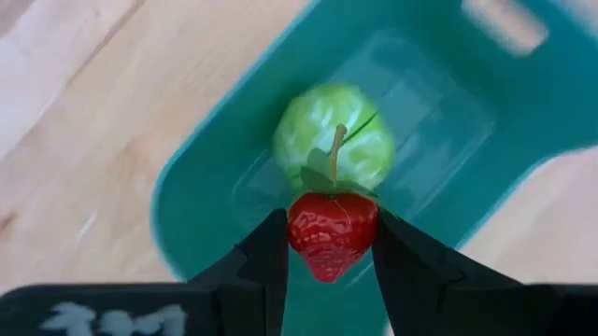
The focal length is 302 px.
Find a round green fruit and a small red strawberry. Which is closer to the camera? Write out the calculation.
Round green fruit: at (328, 138), depth ≈ 11.6 cm
Small red strawberry: at (332, 231), depth ≈ 8.9 cm
Compare the depths: 8.9 < 11.6
Answer: small red strawberry
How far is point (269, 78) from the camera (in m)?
0.121
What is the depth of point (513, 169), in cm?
12.9
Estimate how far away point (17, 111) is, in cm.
16.4
